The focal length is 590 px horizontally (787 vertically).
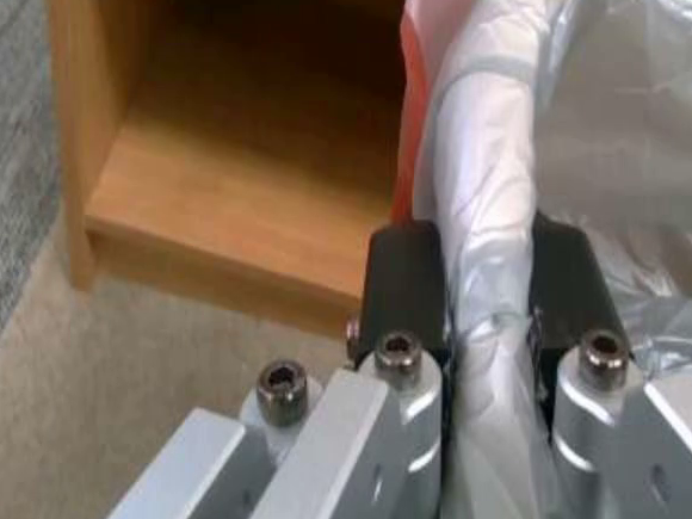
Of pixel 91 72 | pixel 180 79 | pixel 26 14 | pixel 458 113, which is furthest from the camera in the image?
pixel 26 14

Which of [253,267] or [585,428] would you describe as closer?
[585,428]

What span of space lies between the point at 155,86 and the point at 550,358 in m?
0.461

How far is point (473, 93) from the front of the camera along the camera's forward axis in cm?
10.6

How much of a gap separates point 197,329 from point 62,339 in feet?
0.305

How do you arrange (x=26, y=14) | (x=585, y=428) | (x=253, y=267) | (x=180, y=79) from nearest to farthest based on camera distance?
(x=585, y=428)
(x=253, y=267)
(x=180, y=79)
(x=26, y=14)

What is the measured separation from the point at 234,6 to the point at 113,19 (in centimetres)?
19.2

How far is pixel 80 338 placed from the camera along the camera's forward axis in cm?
45.6

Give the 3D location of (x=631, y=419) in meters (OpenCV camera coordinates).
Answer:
(0.041, 0.017, 0.080)

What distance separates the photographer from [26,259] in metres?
0.476

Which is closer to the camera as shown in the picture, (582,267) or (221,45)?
(582,267)

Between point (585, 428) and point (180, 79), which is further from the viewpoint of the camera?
point (180, 79)

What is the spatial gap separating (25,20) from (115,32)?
0.809 feet

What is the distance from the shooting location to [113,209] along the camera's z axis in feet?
1.412

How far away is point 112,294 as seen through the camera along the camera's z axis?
1.564 ft

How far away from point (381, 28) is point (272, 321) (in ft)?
0.908

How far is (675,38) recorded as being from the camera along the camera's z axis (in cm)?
13.4

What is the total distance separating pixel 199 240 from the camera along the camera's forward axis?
1.436 ft

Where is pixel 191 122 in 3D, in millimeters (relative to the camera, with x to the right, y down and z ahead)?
(-124, -85, 488)

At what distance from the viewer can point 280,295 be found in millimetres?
473

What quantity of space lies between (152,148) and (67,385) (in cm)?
14.1

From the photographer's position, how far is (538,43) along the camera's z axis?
0.108 metres

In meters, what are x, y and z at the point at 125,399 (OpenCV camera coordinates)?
(-0.155, 0.074, 0.444)
